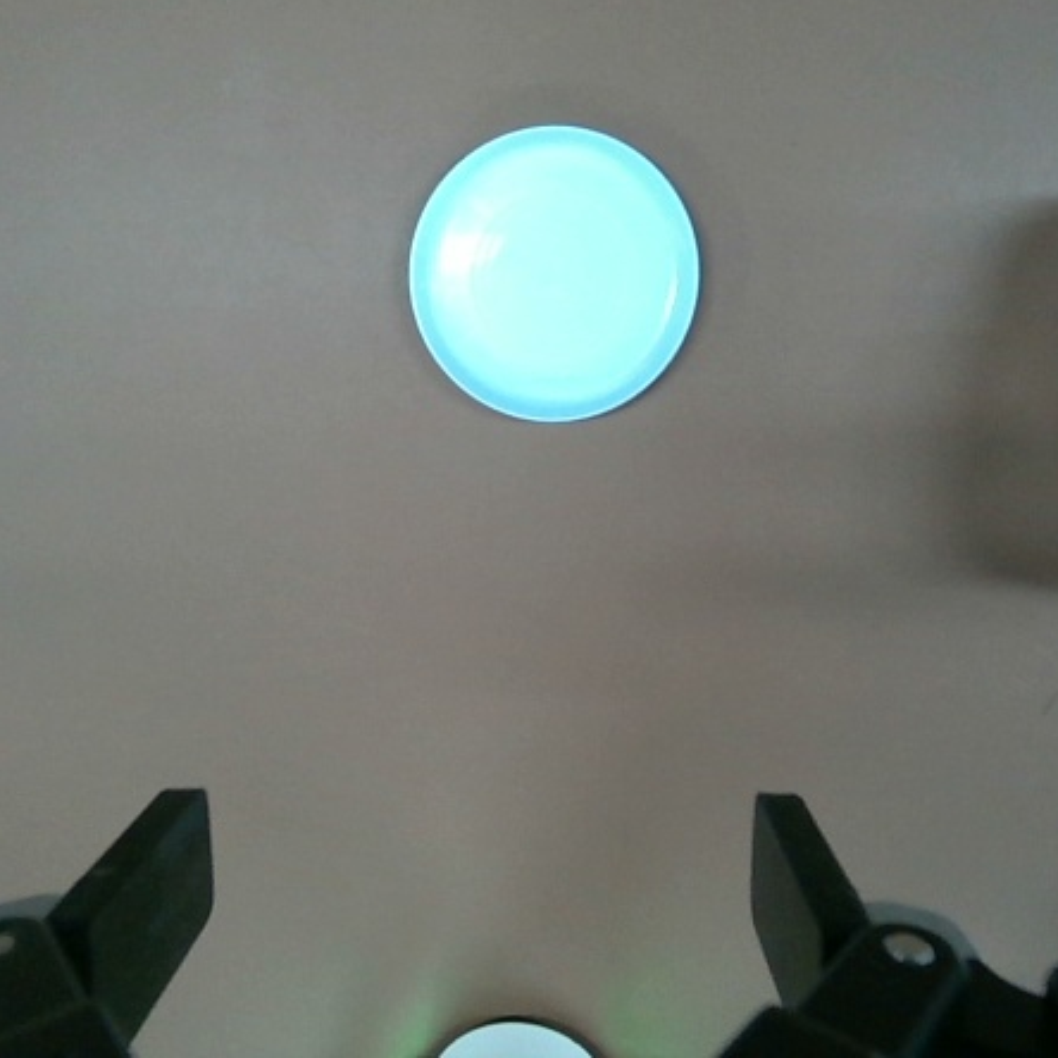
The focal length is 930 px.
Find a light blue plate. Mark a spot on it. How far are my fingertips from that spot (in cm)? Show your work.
Where the fingertips would meet: at (481, 845), depth: about 16.4 cm
Light blue plate: at (556, 260), depth: about 60.1 cm
Forward = object depth - fingertip depth = 60.1 - 16.4 = 43.7 cm
Right of the fingertips: about 2.2 cm
Down from the fingertips: about -21.5 cm
Straight-line distance = sqrt(forward^2 + right^2 + down^2) = sqrt(43.7^2 + 2.2^2 + (-21.5)^2) = 48.8 cm
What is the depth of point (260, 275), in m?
0.620
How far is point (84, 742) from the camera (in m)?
0.691
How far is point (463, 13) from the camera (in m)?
0.583
